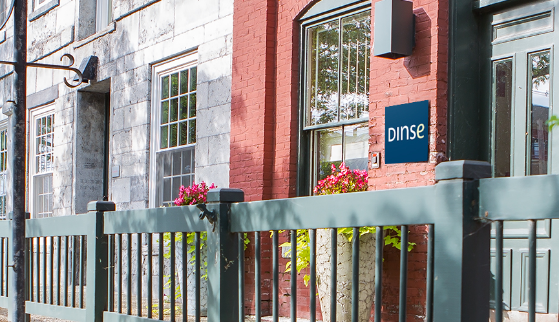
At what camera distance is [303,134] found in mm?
8047

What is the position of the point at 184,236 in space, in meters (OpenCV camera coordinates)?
(-0.58, 0.46, 4.93)

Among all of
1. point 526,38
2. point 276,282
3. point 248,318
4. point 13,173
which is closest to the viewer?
point 276,282

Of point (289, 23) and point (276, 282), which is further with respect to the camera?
point (289, 23)

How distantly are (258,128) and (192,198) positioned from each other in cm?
111

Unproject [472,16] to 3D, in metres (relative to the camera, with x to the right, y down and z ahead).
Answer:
(1.57, -1.17, 6.58)

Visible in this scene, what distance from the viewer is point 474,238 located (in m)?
3.10

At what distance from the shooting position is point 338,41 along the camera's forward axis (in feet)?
25.5

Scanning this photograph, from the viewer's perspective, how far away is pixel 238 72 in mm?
8610

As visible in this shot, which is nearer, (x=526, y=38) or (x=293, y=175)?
(x=526, y=38)

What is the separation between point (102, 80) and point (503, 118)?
6946 millimetres

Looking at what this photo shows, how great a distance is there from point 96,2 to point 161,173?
3.58 m

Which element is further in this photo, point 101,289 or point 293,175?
point 293,175

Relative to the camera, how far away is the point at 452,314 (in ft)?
10.2

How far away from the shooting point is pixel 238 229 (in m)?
4.46

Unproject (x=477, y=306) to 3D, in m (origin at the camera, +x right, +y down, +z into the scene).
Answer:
(0.78, 0.57, 3.10)

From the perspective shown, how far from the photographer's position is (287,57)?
319 inches

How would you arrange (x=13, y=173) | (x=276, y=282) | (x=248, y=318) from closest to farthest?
(x=276, y=282), (x=13, y=173), (x=248, y=318)

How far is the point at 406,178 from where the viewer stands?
261 inches

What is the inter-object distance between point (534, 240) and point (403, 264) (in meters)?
0.59

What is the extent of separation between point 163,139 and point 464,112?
15.8 feet

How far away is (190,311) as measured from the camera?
790 centimetres

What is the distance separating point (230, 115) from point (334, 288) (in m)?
5.26
